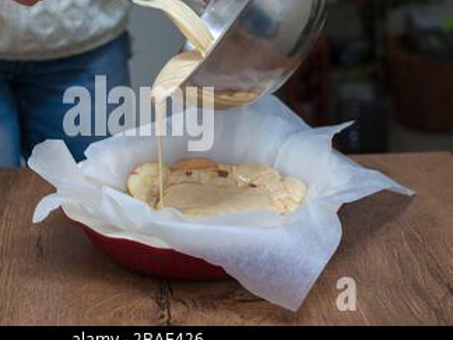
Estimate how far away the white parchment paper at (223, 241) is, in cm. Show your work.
Endpoints: (28, 162), (413, 193)
True size ≈ 39.2 cm
Apparent size = sqrt((413 - 28)^2 + (193 - 162)^2) = 386 px
Focal length ≈ 950 px
Depth = focal length * true size / apparent size = 950 * 39.2 / 386 = 96.5 cm
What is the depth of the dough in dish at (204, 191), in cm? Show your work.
Endpoints: (126, 187), (305, 187)
True size ≈ 19.9 cm
Apparent size = 305 - 126 = 179 px
Depth = focal length * true size / apparent size = 950 * 19.9 / 179 = 105.6 cm
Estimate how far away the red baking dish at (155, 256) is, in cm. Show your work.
Endpoints: (85, 233), (228, 276)
True size ≈ 14.6 cm
Apparent size = sqrt((228 - 85)^2 + (276 - 233)^2) = 149 px
Depth = focal length * true size / apparent size = 950 * 14.6 / 149 = 93.1 cm
